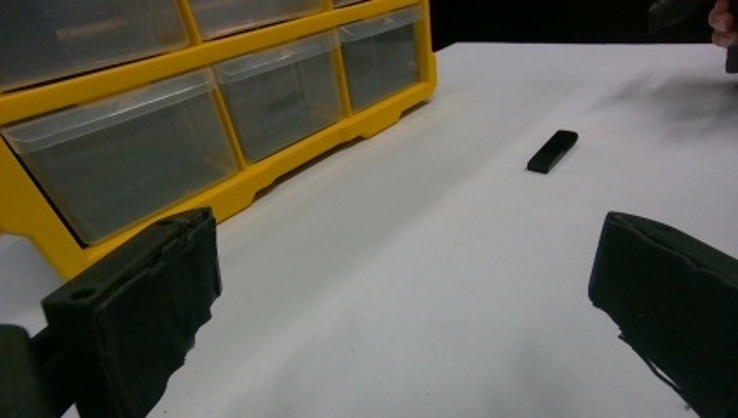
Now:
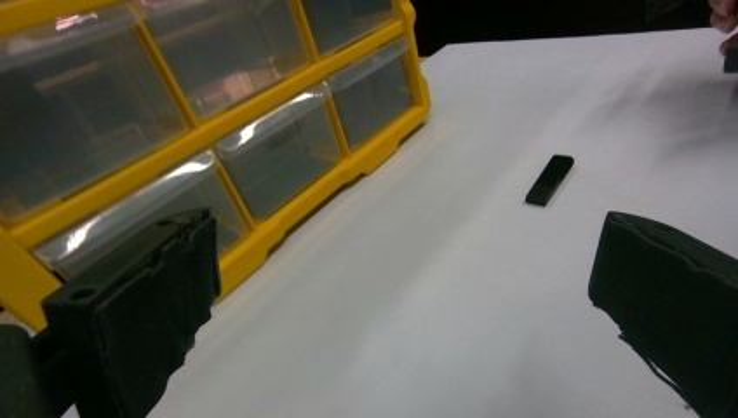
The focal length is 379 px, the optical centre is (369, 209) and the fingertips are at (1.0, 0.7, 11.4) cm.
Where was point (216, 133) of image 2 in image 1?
[218, 54]
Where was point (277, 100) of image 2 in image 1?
[286, 36]
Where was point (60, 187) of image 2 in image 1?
[39, 68]
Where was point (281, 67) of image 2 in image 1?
[293, 4]
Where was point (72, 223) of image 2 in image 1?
[47, 111]
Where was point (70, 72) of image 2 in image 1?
out of view
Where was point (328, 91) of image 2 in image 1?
[337, 40]
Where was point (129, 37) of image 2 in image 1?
out of view
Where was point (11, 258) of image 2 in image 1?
out of view
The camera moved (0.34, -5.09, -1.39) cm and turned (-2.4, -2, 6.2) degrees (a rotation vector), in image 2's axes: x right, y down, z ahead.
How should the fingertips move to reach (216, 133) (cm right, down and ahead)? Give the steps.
Same point in image 1: (218, 54)
Lens distortion: small
With the camera's turn undone = (218, 54) rotated by (2.4, 2, -6.2) degrees = (214, 54)
Parallax in y = 54 - 133 = -79 px
Pixels from centre = 54 - 209 = -155 px
Depth = (focal length * move down - pixels from centre * move ahead) / parallax = (379 * (-5.09) - (-155) * (-1.39)) / (-79) = (-1929.11 - 215.45) / (-79) = -2144.56 / (-79) = 27.1 cm
Right of the camera = (x - centre x) * depth / focal length = (216 - 369) * 27.1 / 379 = -10.9 cm
Down from the camera = (y - centre y) * depth / focal length = (133 - 209) * 27.1 / 379 = -5.4 cm
Offset = (right, down, depth) - fingertips = (-10.9, -5.4, 27.1) - (1.0, 0.7, 11.4) = (-11.9, -6.1, 15.7) cm
Between the fingers? no
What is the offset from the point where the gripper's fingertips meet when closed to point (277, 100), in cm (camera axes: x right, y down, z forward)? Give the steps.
Same point in image 1: (286, 36)
Lens distortion: small
With the camera's turn undone = (286, 36) rotated by (2.4, 2, -6.2) degrees = (279, 27)
Parallax in y = 27 - 100 = -73 px
Pixels from centre = 27 - 209 = -182 px
Depth = (focal length * move down - pixels from centre * move ahead) / parallax = (379 * (-5.09) - (-182) * (-1.39)) / (-73) = (-1929.11 - 252.98) / (-73) = -2182.09 / (-73) = 29.9 cm
Right of the camera = (x - centre x) * depth / focal length = (277 - 369) * 29.9 / 379 = -7.3 cm
Down from the camera = (y - centre y) * depth / focal length = (100 - 209) * 29.9 / 379 = -8.6 cm
Offset = (right, down, depth) - fingertips = (-7.3, -8.6, 29.9) - (1.0, 0.7, 11.4) = (-8.3, -9.3, 18.5) cm
Between the fingers? no
